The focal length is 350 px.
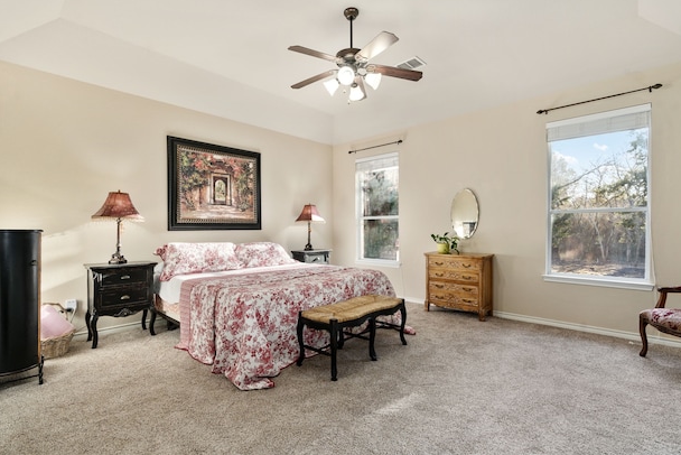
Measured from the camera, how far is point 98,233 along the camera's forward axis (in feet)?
12.2

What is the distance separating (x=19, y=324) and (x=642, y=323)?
16.3ft

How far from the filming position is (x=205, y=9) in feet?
10.4

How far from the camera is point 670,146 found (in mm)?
3367

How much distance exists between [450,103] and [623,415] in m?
3.92

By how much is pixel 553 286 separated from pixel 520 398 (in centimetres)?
223

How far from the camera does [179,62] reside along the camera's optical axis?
13.6ft

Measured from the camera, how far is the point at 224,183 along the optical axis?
477 centimetres

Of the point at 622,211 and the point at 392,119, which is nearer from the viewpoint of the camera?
the point at 622,211

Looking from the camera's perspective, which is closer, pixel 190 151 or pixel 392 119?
pixel 190 151

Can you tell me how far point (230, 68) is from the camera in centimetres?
432

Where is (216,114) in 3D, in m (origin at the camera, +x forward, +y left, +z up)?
(4.69, 1.68, 1.52)

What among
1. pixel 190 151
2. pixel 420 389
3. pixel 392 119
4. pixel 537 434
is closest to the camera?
pixel 537 434

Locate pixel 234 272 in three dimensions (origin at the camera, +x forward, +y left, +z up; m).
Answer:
(3.88, 1.19, -0.51)

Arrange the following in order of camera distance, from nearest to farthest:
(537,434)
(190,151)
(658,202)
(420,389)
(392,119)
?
(537,434)
(420,389)
(658,202)
(190,151)
(392,119)

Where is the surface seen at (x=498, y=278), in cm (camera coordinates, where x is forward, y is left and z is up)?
(450, -205, -66)

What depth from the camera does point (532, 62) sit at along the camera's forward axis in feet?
12.8

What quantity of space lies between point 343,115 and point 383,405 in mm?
4843

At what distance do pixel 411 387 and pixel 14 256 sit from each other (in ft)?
9.73

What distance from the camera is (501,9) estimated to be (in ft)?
10.2

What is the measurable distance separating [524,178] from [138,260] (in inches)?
185

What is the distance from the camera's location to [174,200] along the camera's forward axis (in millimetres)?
4271
